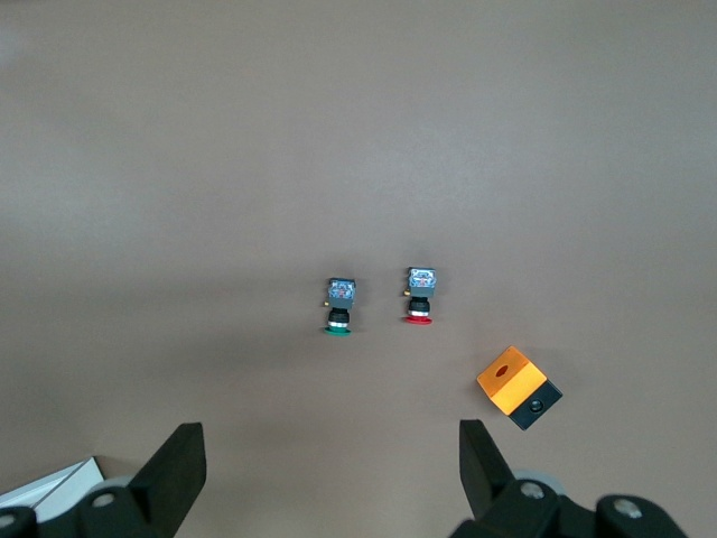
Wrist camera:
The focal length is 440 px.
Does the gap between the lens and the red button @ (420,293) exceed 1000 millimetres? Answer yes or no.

No

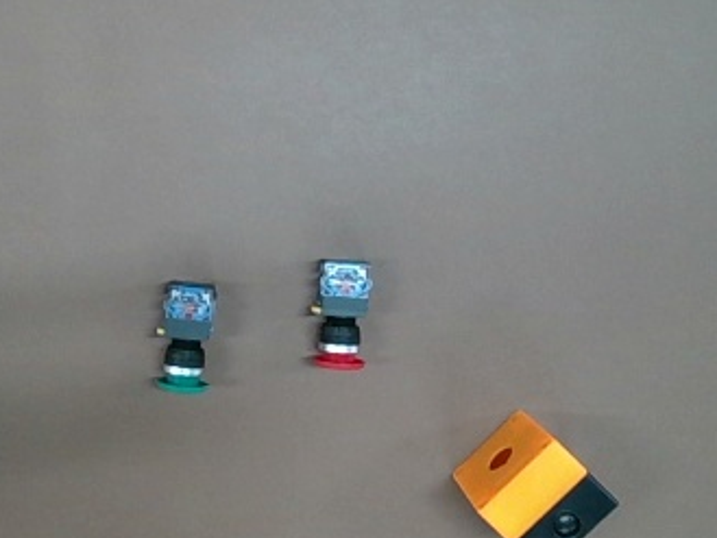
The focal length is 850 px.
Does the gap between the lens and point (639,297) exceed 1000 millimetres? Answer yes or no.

No

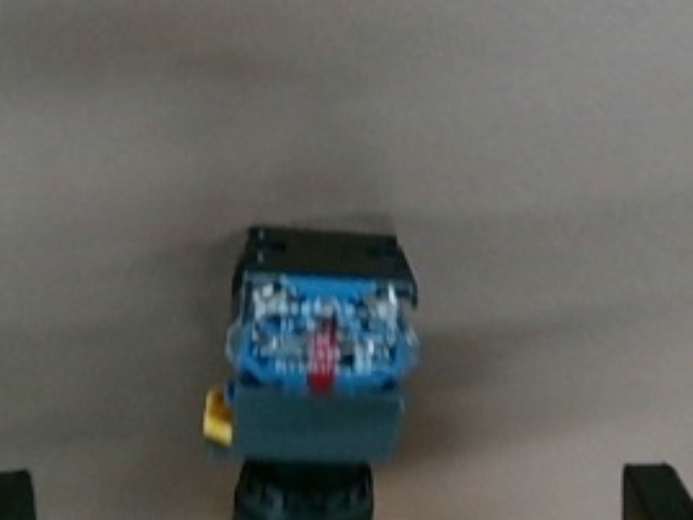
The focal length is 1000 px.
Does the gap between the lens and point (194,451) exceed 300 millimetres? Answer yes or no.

No

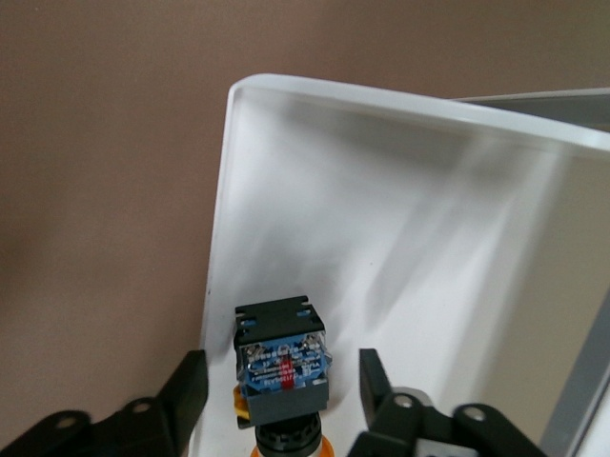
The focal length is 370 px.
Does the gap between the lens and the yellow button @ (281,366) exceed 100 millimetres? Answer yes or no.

Yes

